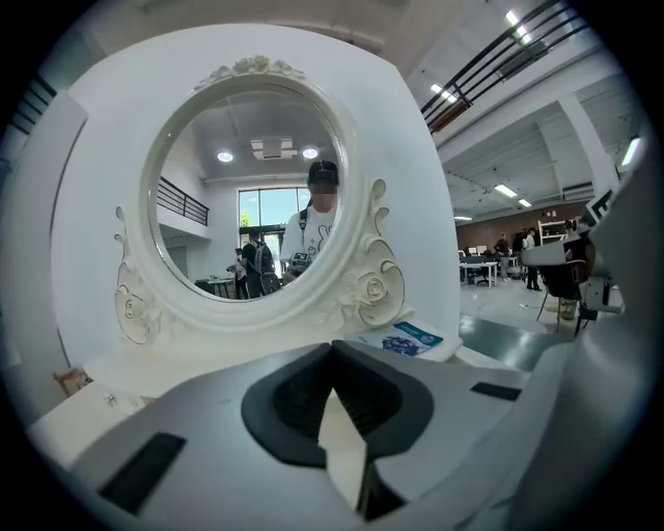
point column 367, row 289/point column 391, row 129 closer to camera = Point column 367, row 289
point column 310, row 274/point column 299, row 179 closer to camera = Point column 310, row 274
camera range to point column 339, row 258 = 27.7 centimeters
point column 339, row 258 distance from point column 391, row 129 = 47.9 centimeters
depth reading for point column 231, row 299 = 26.9 centimeters
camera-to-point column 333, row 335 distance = 28.5 centimeters
